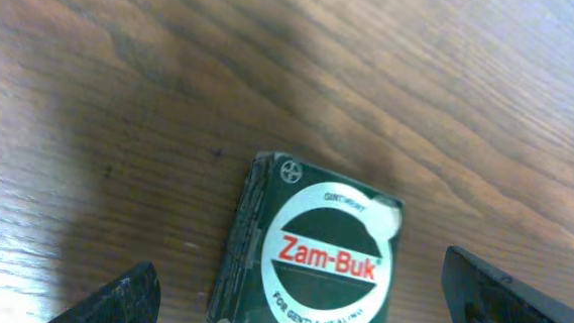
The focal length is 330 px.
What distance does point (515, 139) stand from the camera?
8.63 inches

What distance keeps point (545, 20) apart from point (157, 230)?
323mm

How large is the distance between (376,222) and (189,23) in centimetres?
10.7

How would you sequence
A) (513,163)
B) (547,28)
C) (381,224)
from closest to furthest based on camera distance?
(381,224) → (513,163) → (547,28)

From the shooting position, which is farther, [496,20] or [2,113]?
[496,20]

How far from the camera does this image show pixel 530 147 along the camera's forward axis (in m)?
0.225

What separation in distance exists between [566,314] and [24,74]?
153 millimetres

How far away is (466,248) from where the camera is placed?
0.599 ft

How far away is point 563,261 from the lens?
224 millimetres

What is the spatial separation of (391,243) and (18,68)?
0.143m

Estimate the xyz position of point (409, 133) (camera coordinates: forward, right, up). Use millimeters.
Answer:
(175, 66, 15)

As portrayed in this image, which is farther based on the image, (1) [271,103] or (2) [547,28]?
(2) [547,28]

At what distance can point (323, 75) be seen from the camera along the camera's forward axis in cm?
15.5

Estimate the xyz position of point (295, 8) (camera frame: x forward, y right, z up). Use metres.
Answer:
(0.154, 0.004, 0.072)

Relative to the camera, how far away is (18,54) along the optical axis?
0.342 feet

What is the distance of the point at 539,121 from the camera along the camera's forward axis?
236mm

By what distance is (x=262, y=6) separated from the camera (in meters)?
0.146

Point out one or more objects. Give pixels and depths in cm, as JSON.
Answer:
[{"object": "small green box", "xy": [313, 256], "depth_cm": 11.2}]
